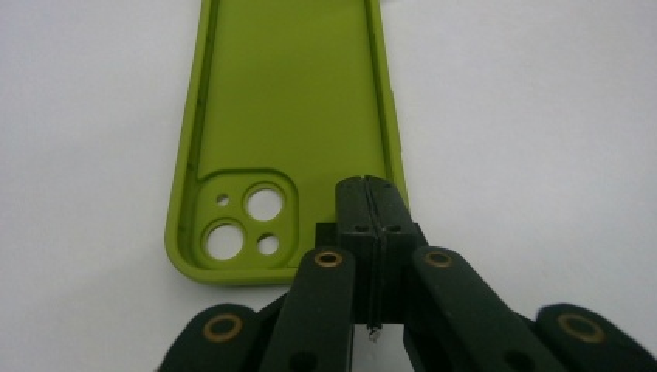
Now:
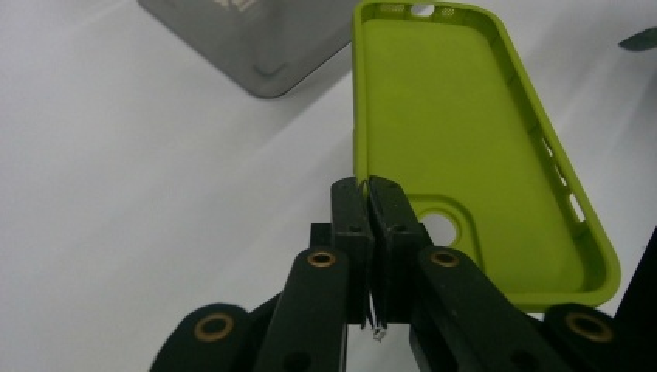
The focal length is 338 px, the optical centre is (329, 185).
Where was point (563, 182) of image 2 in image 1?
moved
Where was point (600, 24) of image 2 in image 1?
out of view
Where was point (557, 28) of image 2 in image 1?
out of view
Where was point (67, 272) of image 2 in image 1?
[35, 92]
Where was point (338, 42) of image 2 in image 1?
out of view
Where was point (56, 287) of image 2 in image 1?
[14, 106]
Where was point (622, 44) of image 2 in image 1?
out of view
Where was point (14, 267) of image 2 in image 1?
out of view
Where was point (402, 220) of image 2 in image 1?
on the gripper
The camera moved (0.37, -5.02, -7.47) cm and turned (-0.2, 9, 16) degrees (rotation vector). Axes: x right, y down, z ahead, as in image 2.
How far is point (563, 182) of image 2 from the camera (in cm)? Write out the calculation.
In image 1: it moved, so can't triangulate
Depth by eye ≈ 12.8 cm
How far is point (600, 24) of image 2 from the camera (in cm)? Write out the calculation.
In image 1: out of view, so can't triangulate
Depth by eye ≈ 31.3 cm
